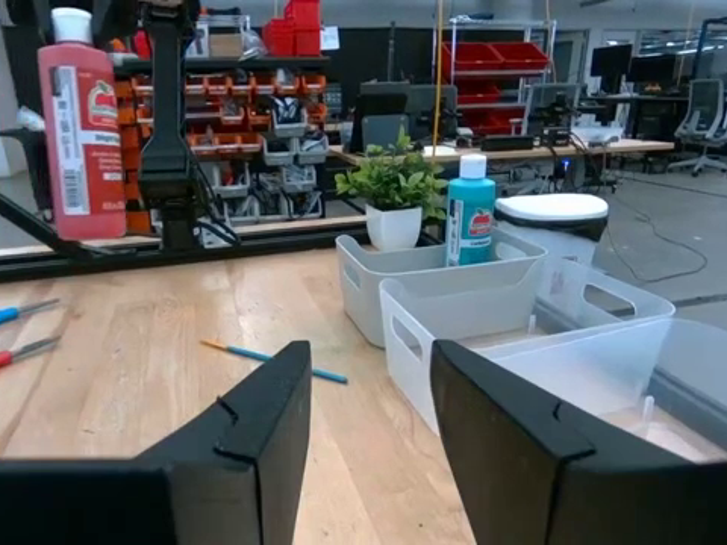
* **3D dist point (29, 445) to point (714, 193):** 589.8 cm
* **more distant of point (323, 280) / point (338, 97):** Point (338, 97)
* **depth of point (29, 445):** 33.8 cm
* **measured depth of point (320, 467):** 33.0 cm
* **closer: point (714, 193) or point (385, 317):** Point (385, 317)
